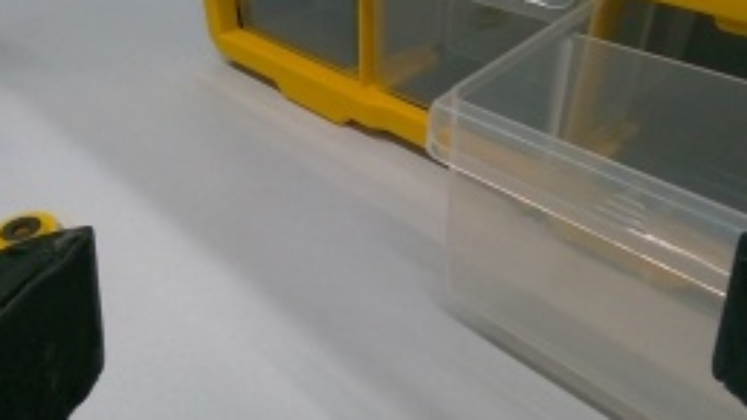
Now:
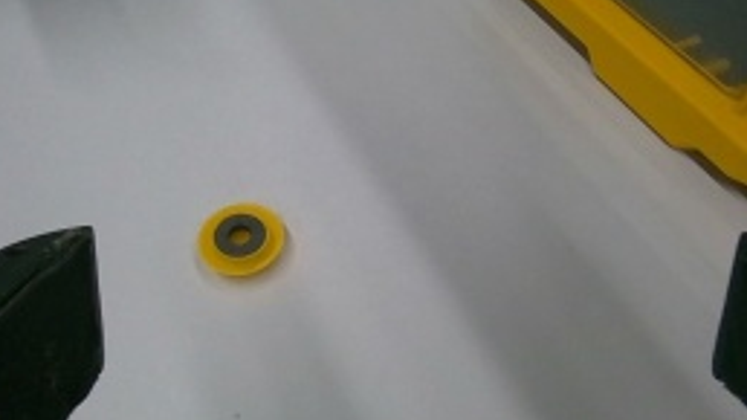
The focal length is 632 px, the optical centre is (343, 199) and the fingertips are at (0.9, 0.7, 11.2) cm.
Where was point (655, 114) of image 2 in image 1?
[323, 107]
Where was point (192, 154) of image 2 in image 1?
out of view
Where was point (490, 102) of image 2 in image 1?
[212, 126]
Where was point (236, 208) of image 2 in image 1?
[18, 215]
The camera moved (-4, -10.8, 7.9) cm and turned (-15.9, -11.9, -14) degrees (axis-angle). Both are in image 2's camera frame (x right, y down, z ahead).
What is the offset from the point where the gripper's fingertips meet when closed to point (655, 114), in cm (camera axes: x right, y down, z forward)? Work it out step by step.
Same point in image 1: (323, 107)
Lens distortion: small
Without the rotation = (323, 107) rotated by (15.9, 11.9, 14) degrees = (508, -73)
Disparity in y = -73 - 114 = -187 px
Pixels from centre = -73 - 199 = -272 px
Depth = (focal length * move down - pixels from centre * move ahead) / disparity = (632 * (-10.8) - (-272) * 7.9) / (-187) = (-6825.6 - (-2148.8)) / (-187) = -4676.8 / (-187) = 25.0 cm
Right of the camera = (x - centre x) * depth / focal length = (655 - 343) * 25.0 / 632 = 12.3 cm
Down from the camera = (y - centre y) * depth / focal length = (114 - 199) * 25.0 / 632 = -3.4 cm
Offset = (right, down, depth) - fingertips = (12.3, -3.4, 25.0) - (0.9, 0.7, 11.2) = (11.4, -4.1, 13.8) cm
If I closed now, would that point be between the fingertips? no
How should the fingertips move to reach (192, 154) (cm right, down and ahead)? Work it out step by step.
Same point in image 1: out of view, so can't triangulate
Depth: about 25.0 cm
Right of the camera = (x - centre x) * depth / focal length = (192 - 343) * 25.0 / 632 = -6.0 cm
Down from the camera = (y - centre y) * depth / focal length = (154 - 199) * 25.0 / 632 = -1.8 cm
Offset = (right, down, depth) - fingertips = (-6.0, -1.8, 25.0) - (0.9, 0.7, 11.2) = (-6.9, -2.5, 13.8) cm
If I closed now, would that point be between the fingertips? no
